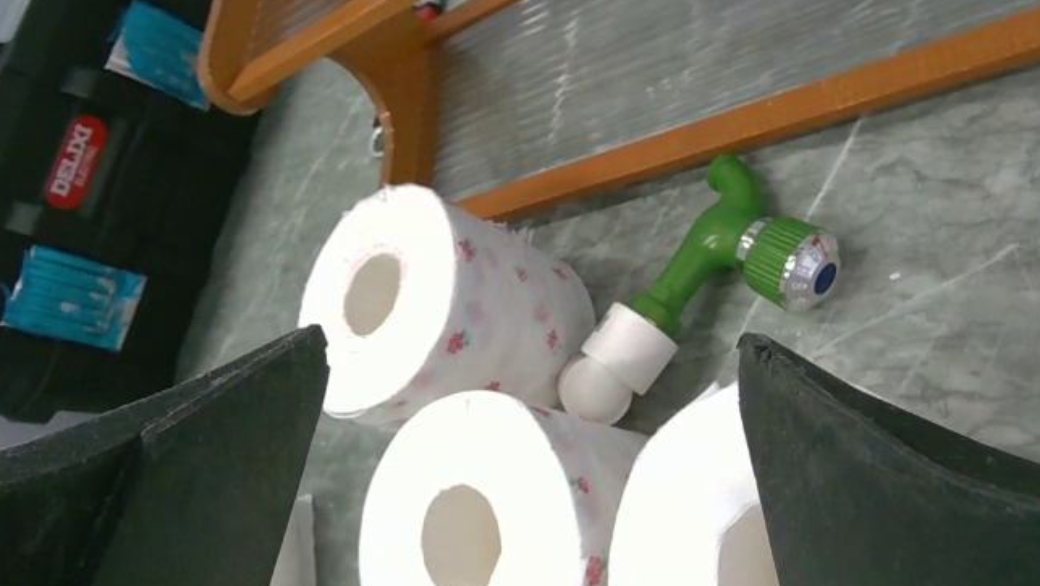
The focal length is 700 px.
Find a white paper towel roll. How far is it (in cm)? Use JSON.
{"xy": [447, 308], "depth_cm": 29.5}
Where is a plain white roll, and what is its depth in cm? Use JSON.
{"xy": [694, 580], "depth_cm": 20.1}
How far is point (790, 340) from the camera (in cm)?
32.3
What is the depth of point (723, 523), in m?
0.202
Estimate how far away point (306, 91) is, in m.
0.670
